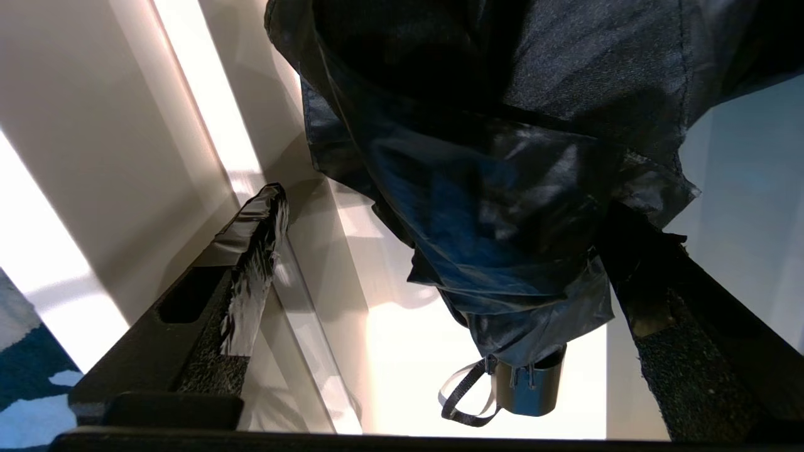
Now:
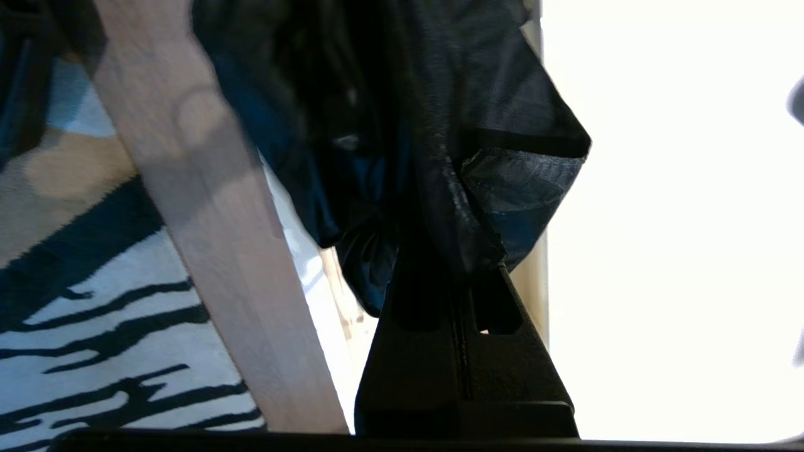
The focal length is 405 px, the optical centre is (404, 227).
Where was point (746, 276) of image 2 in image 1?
out of view
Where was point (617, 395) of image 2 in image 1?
out of view
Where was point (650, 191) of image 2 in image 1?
out of view
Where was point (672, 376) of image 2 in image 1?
out of view
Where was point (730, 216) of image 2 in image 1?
out of view
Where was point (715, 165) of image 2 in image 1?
out of view
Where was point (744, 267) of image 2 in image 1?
out of view
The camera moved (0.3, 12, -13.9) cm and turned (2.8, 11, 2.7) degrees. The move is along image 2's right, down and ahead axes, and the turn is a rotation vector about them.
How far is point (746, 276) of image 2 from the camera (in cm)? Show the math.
In image 1: out of view, so can't triangulate
Estimated depth ≈ 31.9 cm
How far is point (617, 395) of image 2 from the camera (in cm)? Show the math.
In image 1: out of view, so can't triangulate
Estimated depth ≈ 36.0 cm
